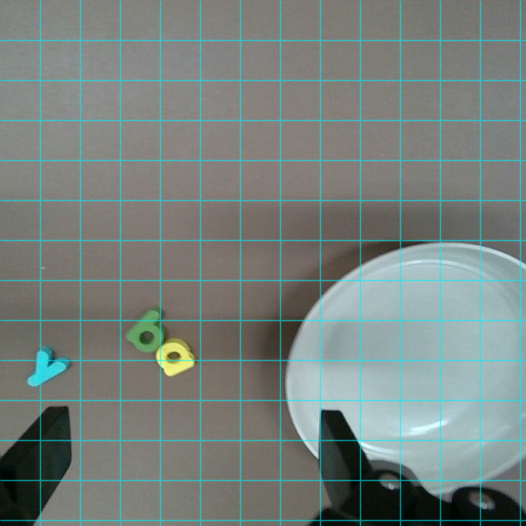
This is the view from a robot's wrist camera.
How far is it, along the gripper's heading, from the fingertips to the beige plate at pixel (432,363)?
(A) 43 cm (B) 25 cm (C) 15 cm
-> C
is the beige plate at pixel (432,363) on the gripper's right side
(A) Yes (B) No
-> A
